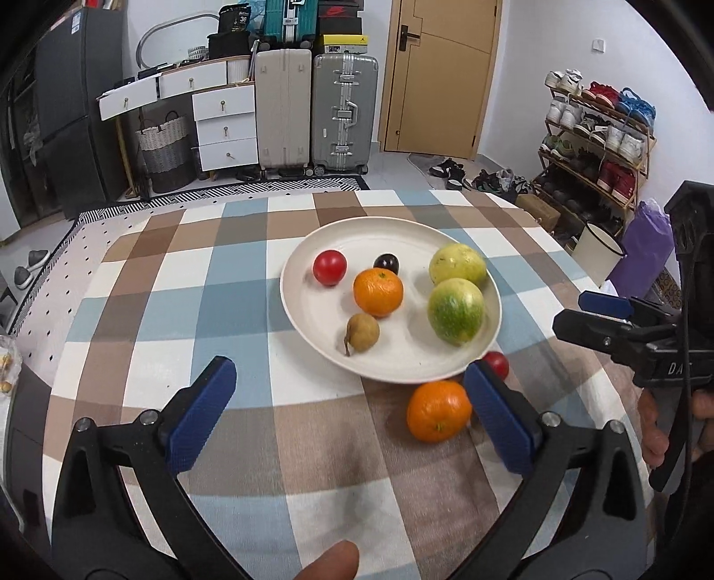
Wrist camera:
Relative to the red tomato located at (329, 267), the white plate located at (313, 308) is, in the camera's directions, 14 mm to the left, 36 mm down and 3 mm back.
The small brown fruit located at (363, 331) is offset from the red tomato located at (329, 267), in the camera's directions, by 27 mm to the right, 49 mm down and 43 mm back.
